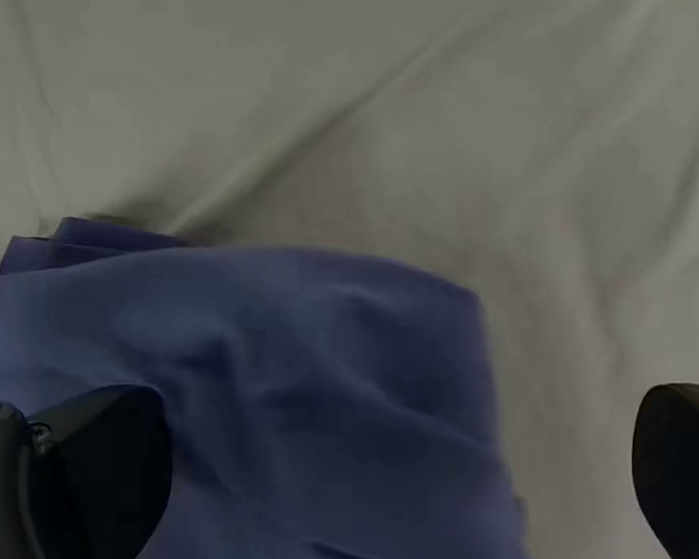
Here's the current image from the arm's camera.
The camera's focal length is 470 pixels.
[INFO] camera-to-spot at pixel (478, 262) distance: 185 mm
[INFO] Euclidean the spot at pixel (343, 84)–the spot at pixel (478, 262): 98 mm
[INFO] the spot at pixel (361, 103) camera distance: 193 mm
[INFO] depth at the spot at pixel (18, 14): 196 mm
